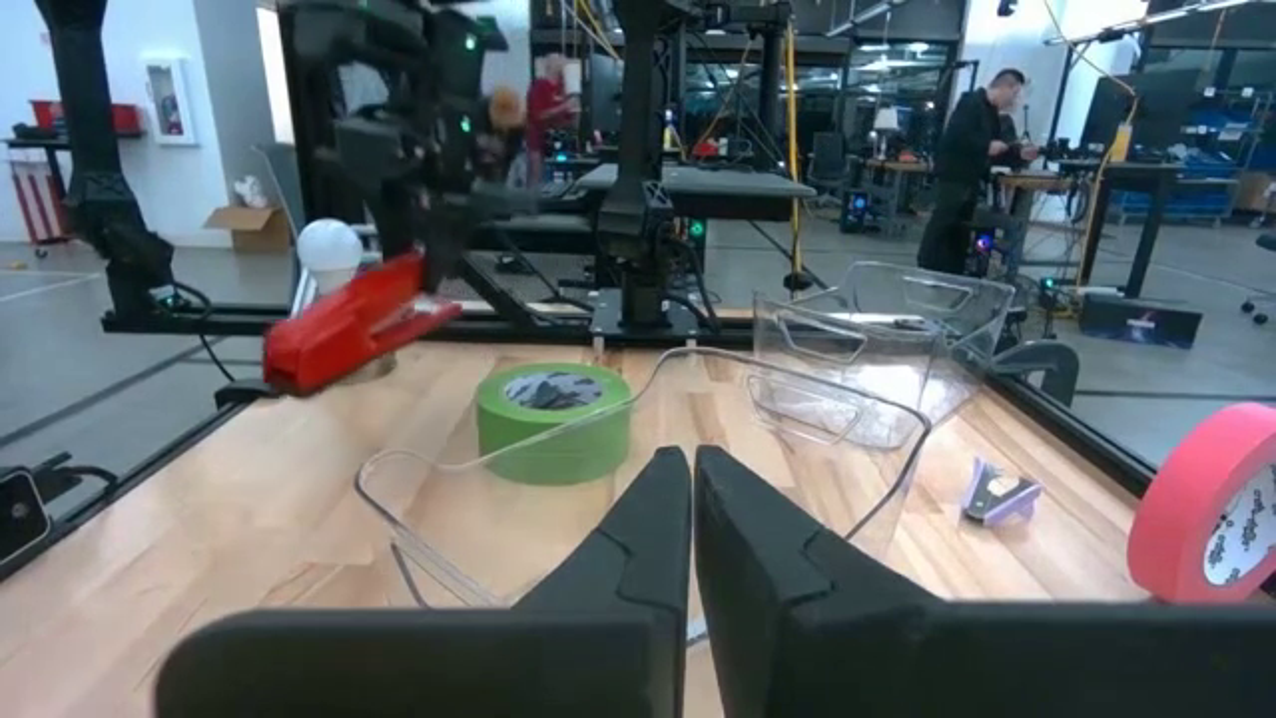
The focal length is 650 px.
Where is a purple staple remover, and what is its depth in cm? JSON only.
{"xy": [989, 505], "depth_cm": 43.6}
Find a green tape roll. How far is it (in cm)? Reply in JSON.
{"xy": [533, 397], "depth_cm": 50.1}
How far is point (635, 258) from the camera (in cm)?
72.4
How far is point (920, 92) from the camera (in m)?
5.05
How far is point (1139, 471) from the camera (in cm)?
47.8
